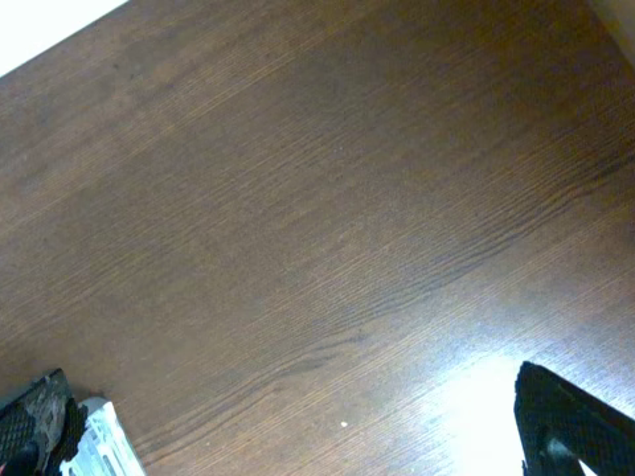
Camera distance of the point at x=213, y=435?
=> about 0.404 meters
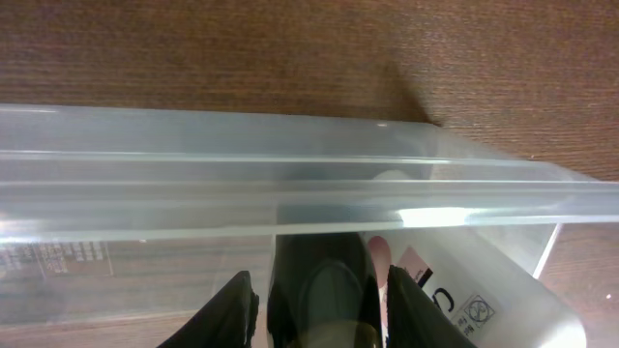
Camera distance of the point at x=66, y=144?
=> about 0.130 meters
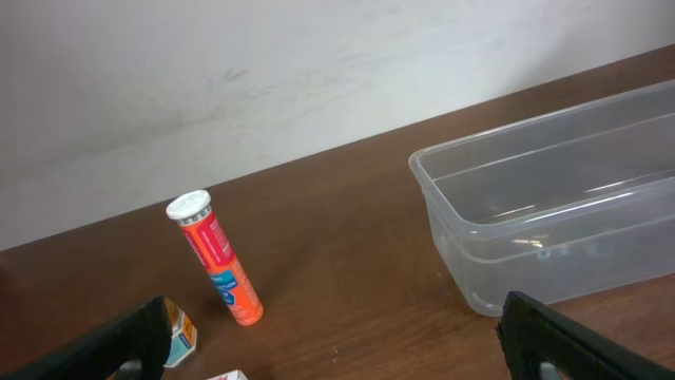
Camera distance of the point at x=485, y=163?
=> about 0.323 meters
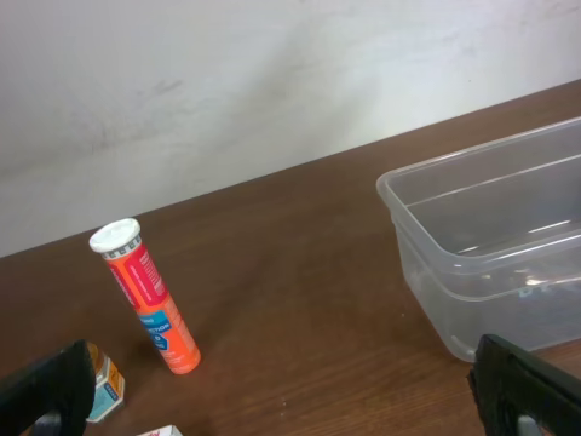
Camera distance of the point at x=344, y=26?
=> about 0.556 meters
